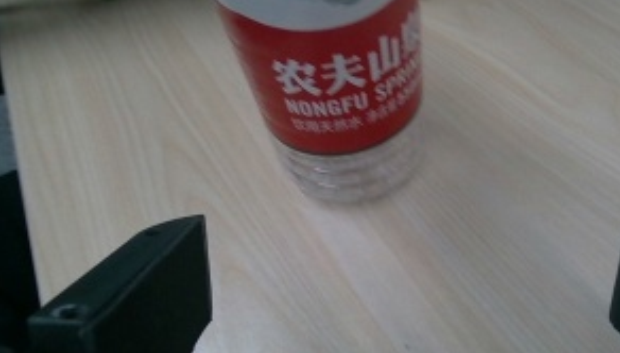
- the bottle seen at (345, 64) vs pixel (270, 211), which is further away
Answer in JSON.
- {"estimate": "pixel (270, 211)"}
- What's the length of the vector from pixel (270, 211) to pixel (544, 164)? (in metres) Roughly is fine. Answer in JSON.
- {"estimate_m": 0.11}
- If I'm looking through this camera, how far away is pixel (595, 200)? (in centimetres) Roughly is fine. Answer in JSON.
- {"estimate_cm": 16}
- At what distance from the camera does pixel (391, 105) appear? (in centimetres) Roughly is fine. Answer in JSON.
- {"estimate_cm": 15}
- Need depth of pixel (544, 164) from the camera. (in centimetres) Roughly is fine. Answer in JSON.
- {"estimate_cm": 18}
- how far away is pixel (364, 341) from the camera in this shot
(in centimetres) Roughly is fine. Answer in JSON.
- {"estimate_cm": 15}
